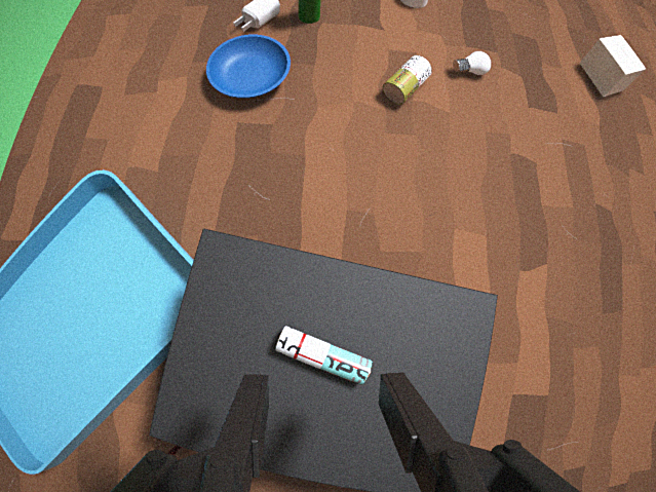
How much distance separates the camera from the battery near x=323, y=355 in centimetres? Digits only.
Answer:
20
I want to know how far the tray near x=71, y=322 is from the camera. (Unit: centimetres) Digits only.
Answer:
30
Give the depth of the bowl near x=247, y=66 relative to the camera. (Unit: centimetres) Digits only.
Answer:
37
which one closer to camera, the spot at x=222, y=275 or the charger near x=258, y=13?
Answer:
spot at x=222, y=275
